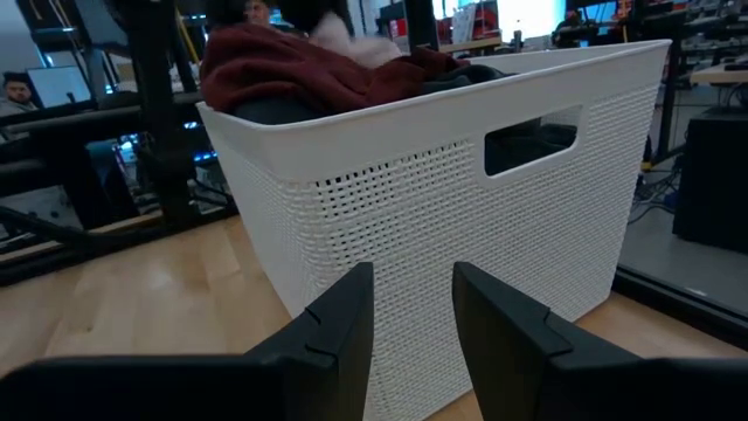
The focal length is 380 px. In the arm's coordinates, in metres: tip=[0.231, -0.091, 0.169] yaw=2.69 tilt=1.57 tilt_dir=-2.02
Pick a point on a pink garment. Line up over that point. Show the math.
Pink garment: at (372, 52)
Going straight down, the gripper lands: below the picture
Error right in the picture ≈ -0.003 m
Error up in the picture ≈ 0.279 m
Picture right, in the arm's axes = (cos(yaw), sin(yaw)) = (cos(2.69), sin(2.69)) = (-0.900, 0.436)
Picture up, in the arm's axes = (-sin(yaw), cos(yaw)) = (-0.436, -0.900)
Move = error right × picture right + error up × picture up = -0.003 × (-0.900, 0.436) + 0.279 × (-0.436, -0.900) = (-0.119, -0.252) m
New position = tip + move = (0.231, -0.091) + (-0.119, -0.252) = (0.112, -0.343) m
Length of the move = √((-0.119)² + (-0.252)²) = 0.279 m
Lined up before the move (within 0.02 m)? 0.279 ≥ 0.02, so no
